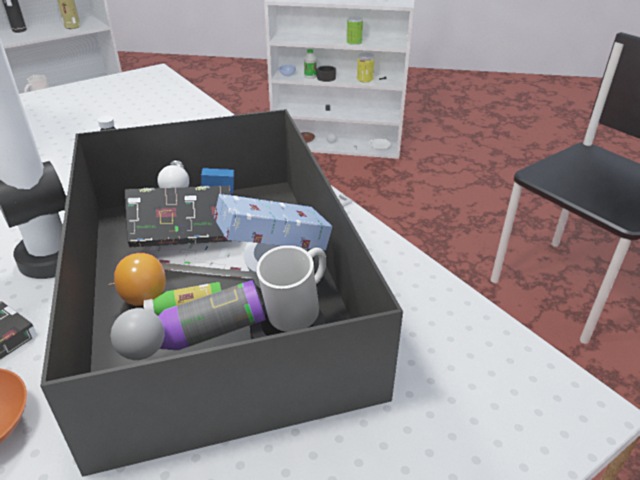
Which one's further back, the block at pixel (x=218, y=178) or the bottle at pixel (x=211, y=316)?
The block
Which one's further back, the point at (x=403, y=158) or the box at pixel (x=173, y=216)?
The point at (x=403, y=158)
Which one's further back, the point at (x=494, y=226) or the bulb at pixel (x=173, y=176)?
The point at (x=494, y=226)
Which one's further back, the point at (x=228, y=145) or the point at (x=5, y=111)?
The point at (x=228, y=145)
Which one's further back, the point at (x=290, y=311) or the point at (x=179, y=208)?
The point at (x=179, y=208)
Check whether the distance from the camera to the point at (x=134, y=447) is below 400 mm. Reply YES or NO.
NO
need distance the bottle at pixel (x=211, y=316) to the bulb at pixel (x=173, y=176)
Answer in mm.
About 335 mm
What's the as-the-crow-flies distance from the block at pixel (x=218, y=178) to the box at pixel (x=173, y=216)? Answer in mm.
About 113 mm
